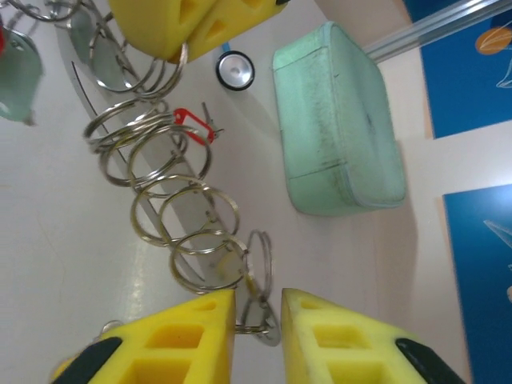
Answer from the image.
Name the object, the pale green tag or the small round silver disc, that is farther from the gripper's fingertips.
the small round silver disc
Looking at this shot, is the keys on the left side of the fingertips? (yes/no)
yes
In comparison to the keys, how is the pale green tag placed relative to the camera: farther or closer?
closer
